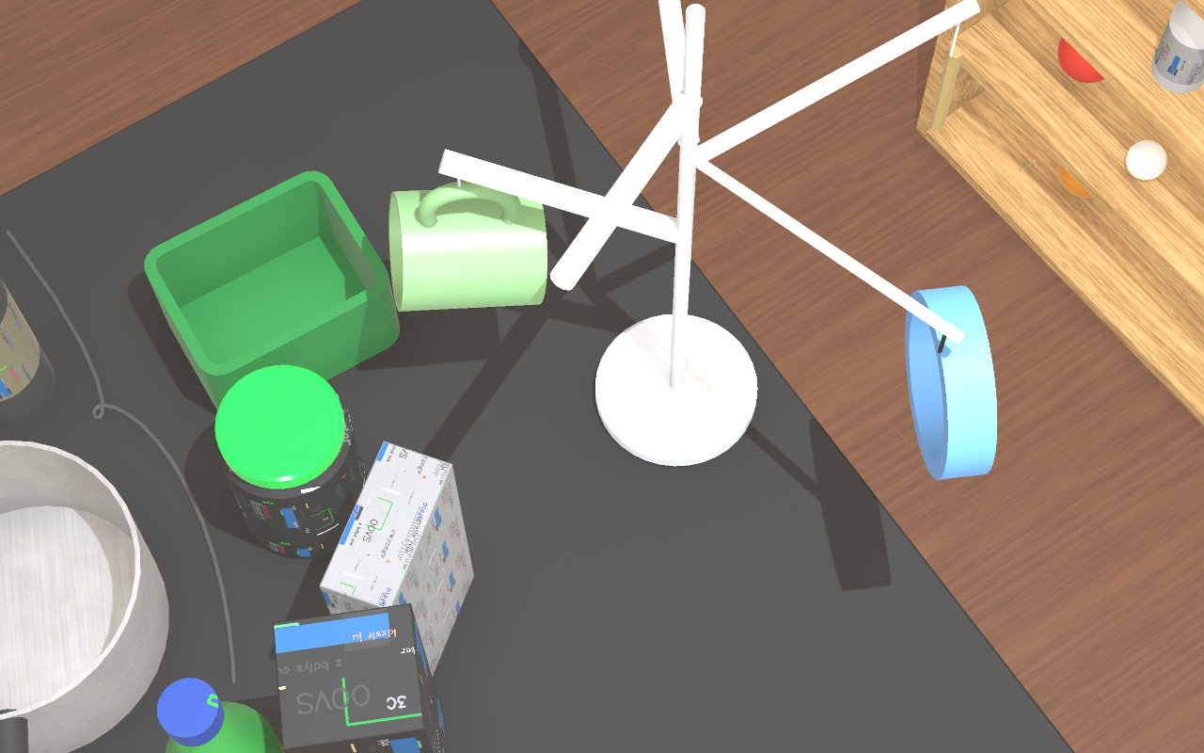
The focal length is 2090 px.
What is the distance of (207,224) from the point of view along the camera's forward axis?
4.309ft

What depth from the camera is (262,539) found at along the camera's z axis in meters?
1.285

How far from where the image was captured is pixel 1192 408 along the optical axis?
234.5 centimetres

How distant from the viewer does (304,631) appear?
106.7cm

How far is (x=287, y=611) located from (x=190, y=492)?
10.1 cm

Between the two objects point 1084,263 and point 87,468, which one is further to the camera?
point 1084,263

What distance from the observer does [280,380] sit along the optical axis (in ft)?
3.976

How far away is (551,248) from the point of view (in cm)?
138.7

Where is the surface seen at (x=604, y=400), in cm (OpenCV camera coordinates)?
(0.1, 1.5, 132.4)

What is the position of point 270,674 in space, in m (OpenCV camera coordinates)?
(-0.201, 0.181, 1.265)

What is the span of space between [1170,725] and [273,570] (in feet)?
4.065

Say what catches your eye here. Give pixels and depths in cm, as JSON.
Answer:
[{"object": "jar", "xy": [290, 458], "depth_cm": 119.1}, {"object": "bin", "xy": [276, 287], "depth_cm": 137.3}]

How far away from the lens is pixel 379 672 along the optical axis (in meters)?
1.057

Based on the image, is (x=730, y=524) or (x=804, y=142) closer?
(x=730, y=524)

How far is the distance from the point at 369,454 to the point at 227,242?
16.4cm

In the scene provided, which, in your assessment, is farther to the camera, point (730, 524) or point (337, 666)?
point (730, 524)

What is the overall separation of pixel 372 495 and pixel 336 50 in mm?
449

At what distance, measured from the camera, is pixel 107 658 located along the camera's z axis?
1175 millimetres
